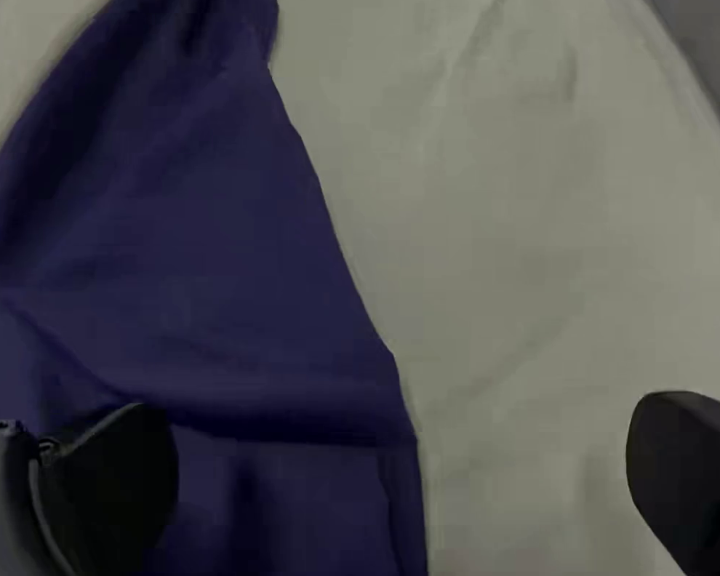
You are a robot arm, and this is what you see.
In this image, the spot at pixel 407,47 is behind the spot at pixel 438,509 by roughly 81 millimeters.
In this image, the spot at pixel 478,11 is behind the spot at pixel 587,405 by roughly 90 millimeters.
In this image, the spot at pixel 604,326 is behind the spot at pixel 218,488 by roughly 38 millimeters.
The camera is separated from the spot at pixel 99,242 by 153 millimeters.
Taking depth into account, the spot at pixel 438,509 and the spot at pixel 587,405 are 74 millimeters apart.
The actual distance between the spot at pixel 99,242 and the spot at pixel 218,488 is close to 107 millimeters.
